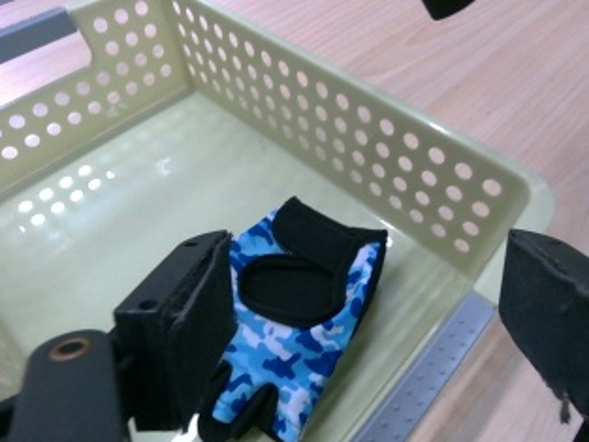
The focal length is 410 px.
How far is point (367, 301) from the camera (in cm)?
19.7
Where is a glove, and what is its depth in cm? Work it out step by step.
Position in the image: (305, 260)
Endpoints: (249, 427), (320, 214)
Size in the image = sqrt((320 - 249)^2 + (427 - 214)^2) = 225 px
True size: about 10.7 cm
Depth = focal length * true size / size in the image = 410 * 10.7 / 225 = 19.5 cm
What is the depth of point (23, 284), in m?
0.229
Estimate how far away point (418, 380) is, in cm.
12.4
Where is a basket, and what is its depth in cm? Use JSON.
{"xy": [204, 126], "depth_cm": 30.7}
